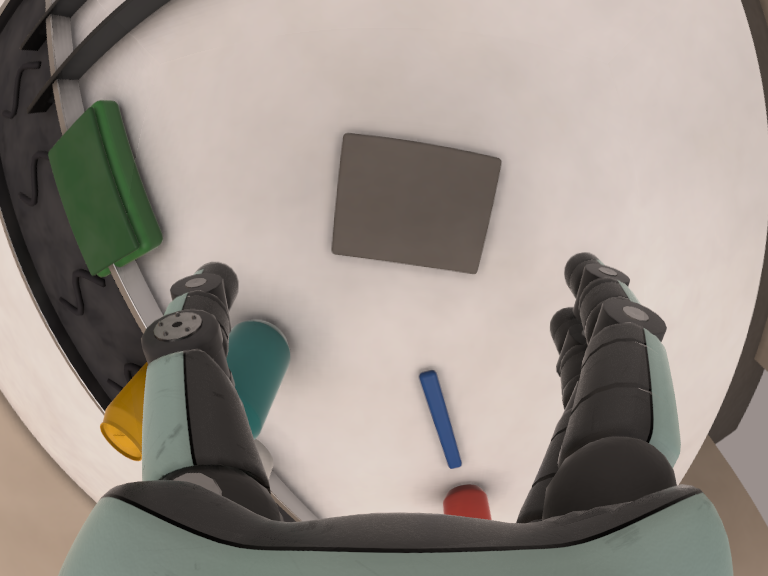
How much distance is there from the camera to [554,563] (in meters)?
0.02

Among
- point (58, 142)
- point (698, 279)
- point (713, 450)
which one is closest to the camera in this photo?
point (58, 142)

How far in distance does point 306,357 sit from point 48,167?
31.7cm

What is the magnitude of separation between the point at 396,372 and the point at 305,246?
0.404 ft

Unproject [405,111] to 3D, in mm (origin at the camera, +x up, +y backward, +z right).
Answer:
(107, -182, 13)

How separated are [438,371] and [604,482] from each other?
9.03 inches

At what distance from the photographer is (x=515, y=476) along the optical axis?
32.8 centimetres

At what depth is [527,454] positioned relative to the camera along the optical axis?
1.015 ft

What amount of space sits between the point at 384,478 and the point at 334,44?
0.40 meters

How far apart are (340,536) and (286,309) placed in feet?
0.74

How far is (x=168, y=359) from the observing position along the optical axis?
2.96 inches

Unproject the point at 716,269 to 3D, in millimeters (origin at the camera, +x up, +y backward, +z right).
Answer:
(18, -211, 331)

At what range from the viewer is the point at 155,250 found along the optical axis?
225mm

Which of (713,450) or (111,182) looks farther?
(713,450)

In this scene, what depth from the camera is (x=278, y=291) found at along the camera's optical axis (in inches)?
9.29

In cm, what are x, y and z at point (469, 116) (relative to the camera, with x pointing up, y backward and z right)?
(10.6, -18.1, 5.3)

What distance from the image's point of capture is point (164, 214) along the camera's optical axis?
0.697 feet

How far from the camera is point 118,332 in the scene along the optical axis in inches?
9.97

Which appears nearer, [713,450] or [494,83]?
[494,83]

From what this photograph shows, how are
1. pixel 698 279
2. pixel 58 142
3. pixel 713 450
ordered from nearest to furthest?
pixel 58 142
pixel 698 279
pixel 713 450

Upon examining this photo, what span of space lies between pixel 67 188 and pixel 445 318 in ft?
1.05

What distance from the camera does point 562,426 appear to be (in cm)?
8.8

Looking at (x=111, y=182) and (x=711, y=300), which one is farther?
(x=711, y=300)
